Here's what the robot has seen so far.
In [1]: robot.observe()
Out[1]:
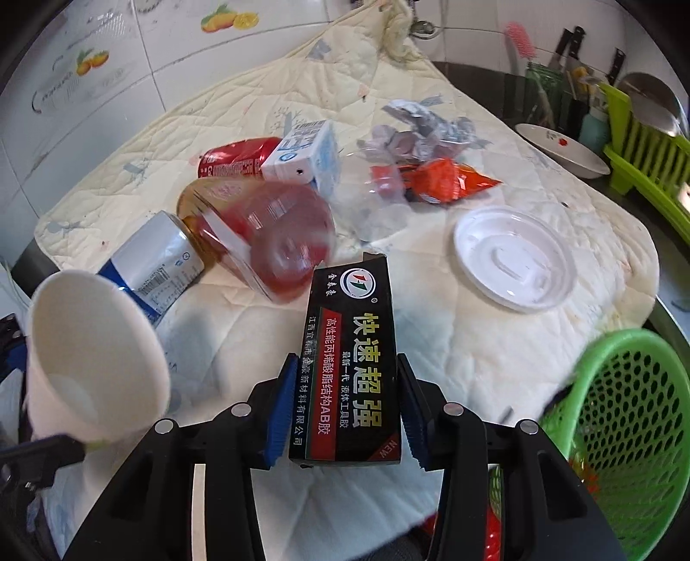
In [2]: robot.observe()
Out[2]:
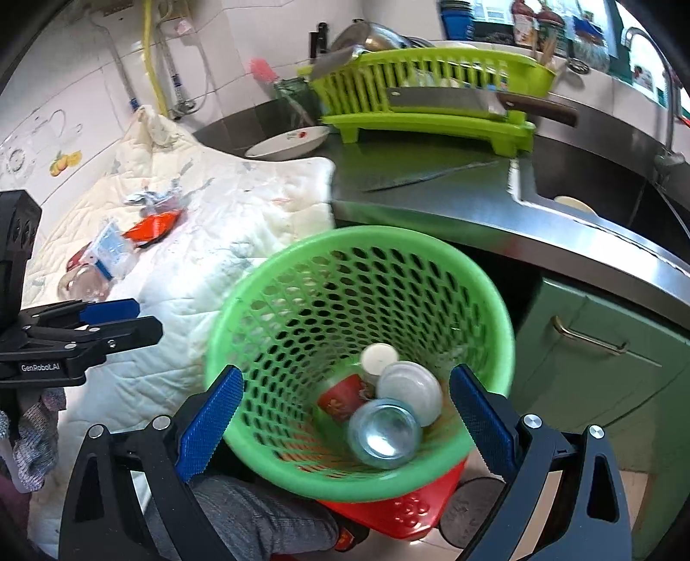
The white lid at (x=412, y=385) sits 12.2 inches from the camera.
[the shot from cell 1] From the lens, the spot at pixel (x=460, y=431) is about 2.6 inches away.
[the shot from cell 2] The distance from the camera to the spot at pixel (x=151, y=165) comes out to 17.6 inches.
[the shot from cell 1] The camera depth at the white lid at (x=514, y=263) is 6.5 inches.
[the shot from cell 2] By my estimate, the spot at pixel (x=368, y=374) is 13.7 inches from the camera.
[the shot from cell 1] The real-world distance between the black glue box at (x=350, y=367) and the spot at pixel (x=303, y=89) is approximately 15.5 inches.
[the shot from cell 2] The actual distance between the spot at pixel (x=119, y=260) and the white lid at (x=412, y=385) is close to 19.7 inches.
